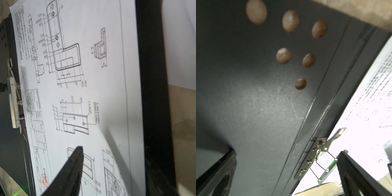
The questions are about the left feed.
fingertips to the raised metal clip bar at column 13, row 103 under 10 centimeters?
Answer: No.
